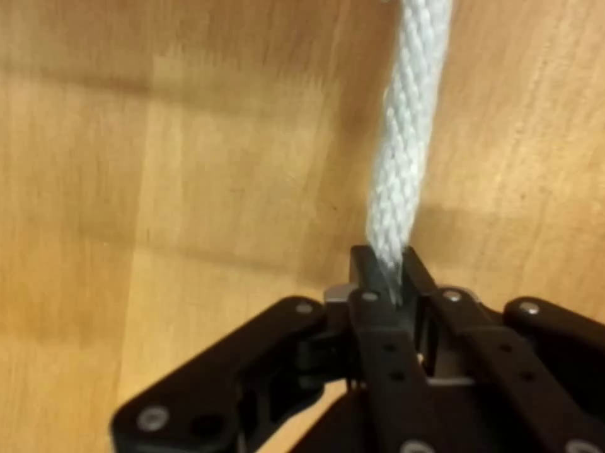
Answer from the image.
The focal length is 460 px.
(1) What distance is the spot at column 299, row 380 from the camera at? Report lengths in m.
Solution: 0.122 meters
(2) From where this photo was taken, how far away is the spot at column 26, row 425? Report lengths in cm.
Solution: 24.5 centimeters
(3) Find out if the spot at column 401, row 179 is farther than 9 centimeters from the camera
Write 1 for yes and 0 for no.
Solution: 1
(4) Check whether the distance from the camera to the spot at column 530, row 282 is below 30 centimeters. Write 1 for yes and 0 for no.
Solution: 1
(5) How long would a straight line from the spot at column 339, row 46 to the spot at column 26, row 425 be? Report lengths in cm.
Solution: 24.7 centimeters
